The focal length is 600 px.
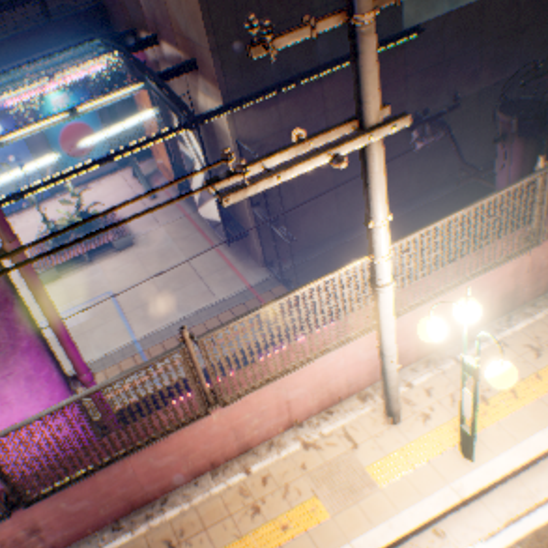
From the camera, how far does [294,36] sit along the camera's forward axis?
4.82 meters

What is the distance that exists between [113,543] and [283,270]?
14.4 meters

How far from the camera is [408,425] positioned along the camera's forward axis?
7.83 meters

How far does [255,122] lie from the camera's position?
1829 cm

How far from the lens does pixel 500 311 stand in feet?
29.4

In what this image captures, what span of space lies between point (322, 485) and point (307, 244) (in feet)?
48.4

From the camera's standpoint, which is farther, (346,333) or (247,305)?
(247,305)

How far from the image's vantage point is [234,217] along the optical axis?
21562 millimetres

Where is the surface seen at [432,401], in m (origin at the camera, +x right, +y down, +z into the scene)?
(2.08, 1.71, 8.07)

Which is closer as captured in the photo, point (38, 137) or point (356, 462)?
point (356, 462)

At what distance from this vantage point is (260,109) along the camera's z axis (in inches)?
715

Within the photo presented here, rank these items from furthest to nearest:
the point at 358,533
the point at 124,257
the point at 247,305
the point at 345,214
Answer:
the point at 124,257, the point at 345,214, the point at 247,305, the point at 358,533

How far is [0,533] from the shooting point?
21.4ft

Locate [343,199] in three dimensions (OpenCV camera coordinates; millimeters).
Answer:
(2324, -2546, 21378)

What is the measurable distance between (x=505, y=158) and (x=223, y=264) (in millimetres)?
11816

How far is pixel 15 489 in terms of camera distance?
626cm

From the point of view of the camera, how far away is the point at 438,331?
244 inches

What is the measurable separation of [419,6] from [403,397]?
585 inches

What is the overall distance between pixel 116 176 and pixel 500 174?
21.0 meters

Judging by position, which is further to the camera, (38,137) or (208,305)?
(38,137)

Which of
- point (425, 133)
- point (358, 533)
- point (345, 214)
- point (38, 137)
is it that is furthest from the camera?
point (38, 137)

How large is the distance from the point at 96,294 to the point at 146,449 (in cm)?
1566

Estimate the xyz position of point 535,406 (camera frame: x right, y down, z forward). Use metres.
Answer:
(3.26, 1.70, 7.75)
